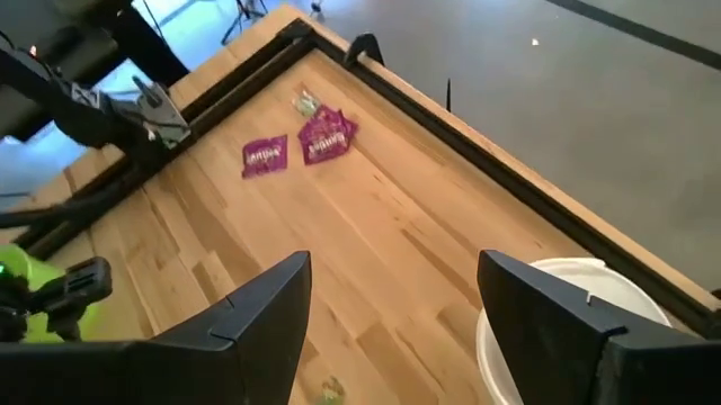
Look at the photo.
- In which lateral direction, left or right, does the white bucket at <584, 271> sit relative to the gripper?
= right
- Distance from the jaw tips to the white bucket at <584, 271> along the approach axis, in millimetres?
= 179
- Using the camera on the wrist, should the hand be nudged up or down to point right at the white bucket at <584, 271>?
= down
